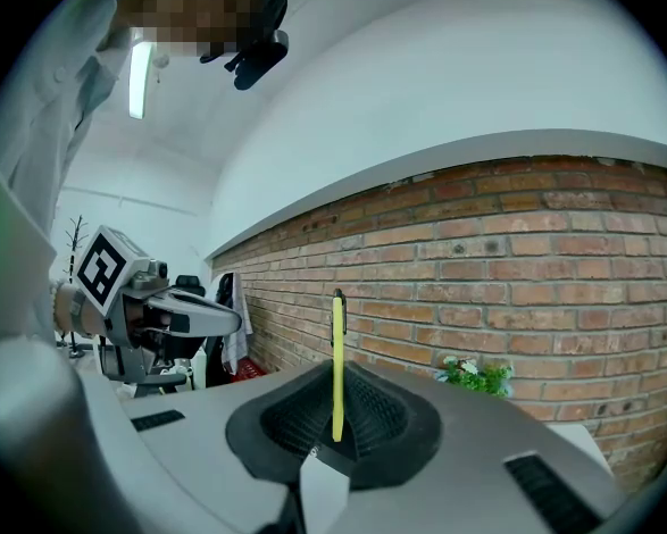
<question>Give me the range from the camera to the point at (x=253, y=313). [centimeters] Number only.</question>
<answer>112.8</answer>
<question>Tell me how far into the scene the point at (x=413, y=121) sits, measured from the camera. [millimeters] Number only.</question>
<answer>370</answer>
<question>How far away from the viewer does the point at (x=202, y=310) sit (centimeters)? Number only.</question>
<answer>15.1</answer>
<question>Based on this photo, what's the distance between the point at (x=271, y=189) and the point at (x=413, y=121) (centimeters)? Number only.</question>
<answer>75.7</answer>
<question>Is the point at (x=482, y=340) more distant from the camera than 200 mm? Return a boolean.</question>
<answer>True</answer>
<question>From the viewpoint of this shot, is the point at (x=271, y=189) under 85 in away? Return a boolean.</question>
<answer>True</answer>
